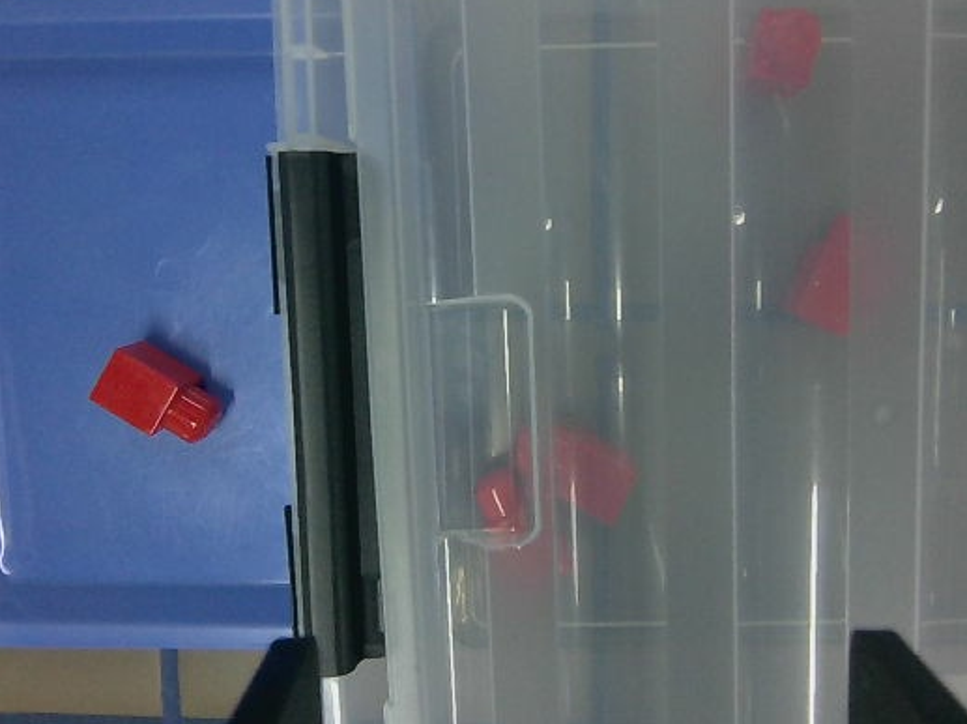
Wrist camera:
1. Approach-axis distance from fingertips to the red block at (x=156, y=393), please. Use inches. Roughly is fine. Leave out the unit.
11
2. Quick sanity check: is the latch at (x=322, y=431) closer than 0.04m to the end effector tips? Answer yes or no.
No.
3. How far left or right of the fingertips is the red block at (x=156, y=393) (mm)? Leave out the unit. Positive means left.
190
